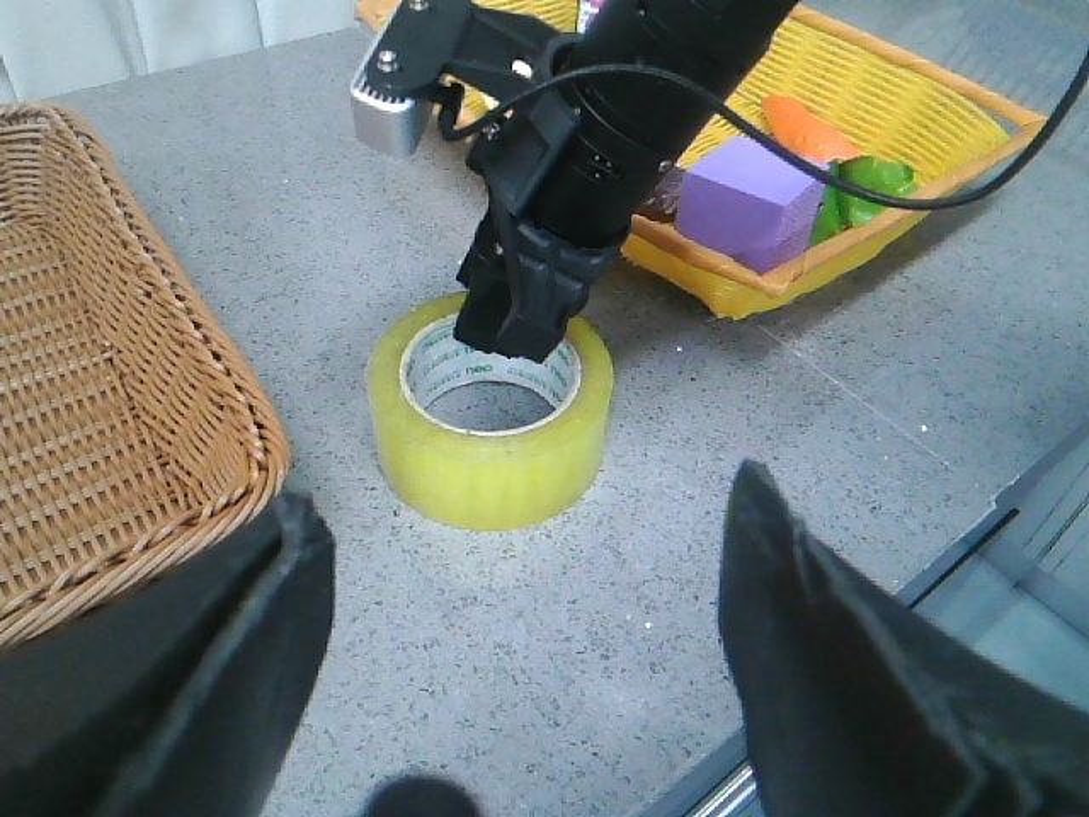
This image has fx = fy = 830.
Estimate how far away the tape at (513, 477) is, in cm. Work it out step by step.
Real size ≈ 10.5 cm
Edge pixels: (369, 392), (603, 439)
Size in the image = √((603 - 369)² + (439 - 392)²) = 239 px
Distance = focal length · real size / size in the image = 830 · 10.5 / 239 = 36.5 cm
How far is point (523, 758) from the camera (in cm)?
30.3
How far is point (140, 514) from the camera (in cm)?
35.1
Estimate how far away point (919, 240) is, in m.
0.545
